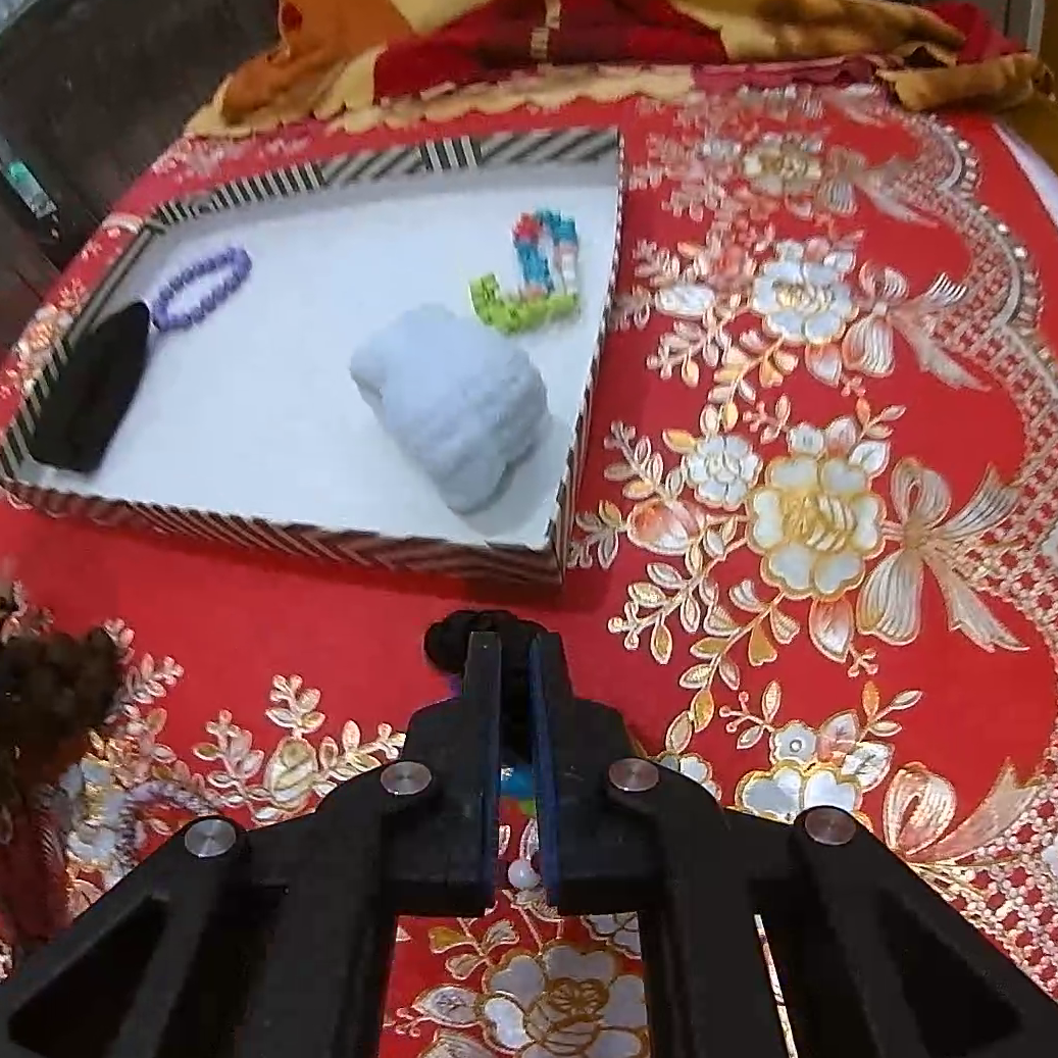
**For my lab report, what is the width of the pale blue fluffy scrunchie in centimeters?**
5.1

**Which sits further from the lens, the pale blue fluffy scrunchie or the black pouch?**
black pouch

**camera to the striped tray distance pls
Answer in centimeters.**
20.3

